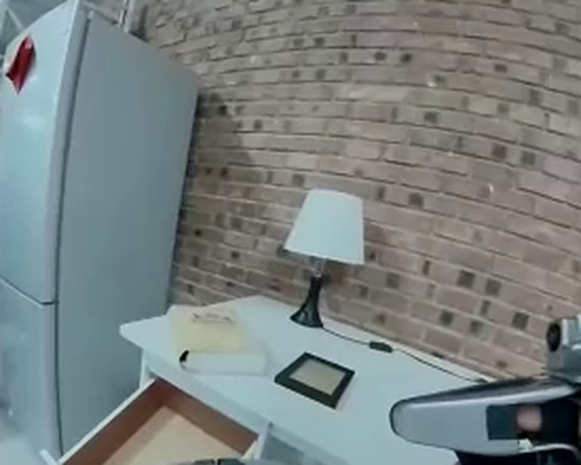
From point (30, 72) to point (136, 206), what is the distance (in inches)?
21.11

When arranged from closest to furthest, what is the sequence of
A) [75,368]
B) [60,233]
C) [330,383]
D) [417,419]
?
[417,419] → [330,383] → [60,233] → [75,368]

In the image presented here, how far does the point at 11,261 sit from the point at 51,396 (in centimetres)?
46.8

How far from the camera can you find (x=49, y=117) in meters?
0.684

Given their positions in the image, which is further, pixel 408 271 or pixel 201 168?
pixel 201 168

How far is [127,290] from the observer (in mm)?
998

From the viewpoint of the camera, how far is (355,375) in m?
0.638

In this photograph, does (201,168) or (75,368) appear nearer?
(75,368)

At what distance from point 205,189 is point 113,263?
0.470 metres

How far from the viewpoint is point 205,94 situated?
125.3 cm

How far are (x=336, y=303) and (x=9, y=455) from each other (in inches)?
52.90

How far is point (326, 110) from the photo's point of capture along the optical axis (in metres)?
1.065

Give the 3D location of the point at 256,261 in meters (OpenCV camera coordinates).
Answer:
(-0.117, 0.099, 1.132)

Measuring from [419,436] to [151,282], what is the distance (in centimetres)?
111.2

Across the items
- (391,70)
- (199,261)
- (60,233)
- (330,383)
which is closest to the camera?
(330,383)

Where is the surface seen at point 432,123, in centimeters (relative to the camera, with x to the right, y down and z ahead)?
(41.1, -32.0, 94.5)

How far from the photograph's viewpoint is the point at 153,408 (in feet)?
2.021

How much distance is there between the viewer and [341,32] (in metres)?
1.054

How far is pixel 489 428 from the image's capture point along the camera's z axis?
5.68 inches

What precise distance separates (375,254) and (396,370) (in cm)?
37.2

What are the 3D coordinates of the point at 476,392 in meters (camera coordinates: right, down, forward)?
(0.111, 0.084, 0.164)

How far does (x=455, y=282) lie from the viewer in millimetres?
894
